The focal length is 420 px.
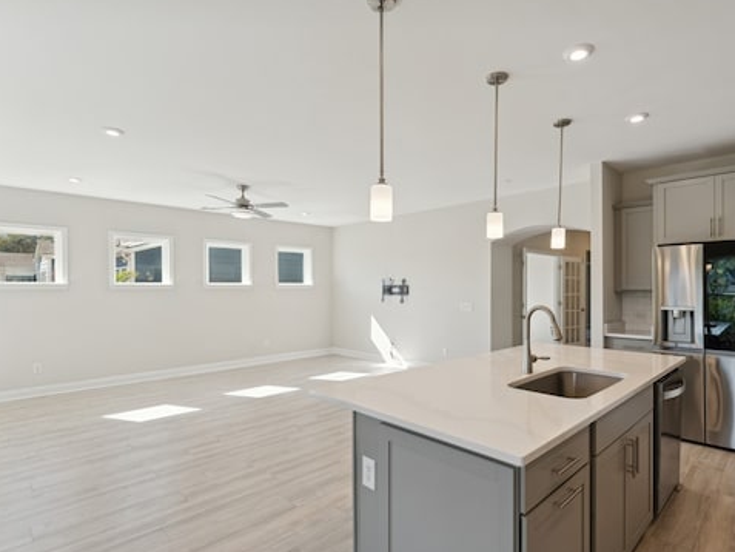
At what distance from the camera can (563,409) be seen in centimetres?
162

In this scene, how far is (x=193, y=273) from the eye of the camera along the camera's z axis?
728 cm

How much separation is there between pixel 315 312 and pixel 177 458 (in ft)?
17.5

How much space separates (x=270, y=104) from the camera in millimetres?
3159

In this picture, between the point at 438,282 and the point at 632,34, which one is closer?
the point at 632,34

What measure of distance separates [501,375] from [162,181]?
189 inches

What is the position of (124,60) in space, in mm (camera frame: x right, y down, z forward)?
(-1401, -1251, 2597)

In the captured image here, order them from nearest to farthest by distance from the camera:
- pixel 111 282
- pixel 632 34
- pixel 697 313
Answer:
pixel 632 34
pixel 697 313
pixel 111 282

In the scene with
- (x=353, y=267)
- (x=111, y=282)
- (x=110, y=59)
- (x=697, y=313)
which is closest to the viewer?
(x=110, y=59)

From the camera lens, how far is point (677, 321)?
365 centimetres

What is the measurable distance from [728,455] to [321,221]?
6.96m

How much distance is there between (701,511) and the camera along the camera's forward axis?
2.45 m

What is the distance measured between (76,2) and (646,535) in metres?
4.02

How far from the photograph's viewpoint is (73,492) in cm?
308

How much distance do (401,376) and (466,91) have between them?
1.95m

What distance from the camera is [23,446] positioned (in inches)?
158

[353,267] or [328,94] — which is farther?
[353,267]

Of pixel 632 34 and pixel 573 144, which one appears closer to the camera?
pixel 632 34

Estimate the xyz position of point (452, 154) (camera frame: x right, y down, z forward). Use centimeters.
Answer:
(88, -122, 421)

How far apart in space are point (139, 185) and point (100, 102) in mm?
2682

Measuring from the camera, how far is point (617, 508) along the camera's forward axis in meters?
1.86

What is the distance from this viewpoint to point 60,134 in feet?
12.6

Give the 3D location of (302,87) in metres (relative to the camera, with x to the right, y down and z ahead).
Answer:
(-0.42, -1.26, 2.88)
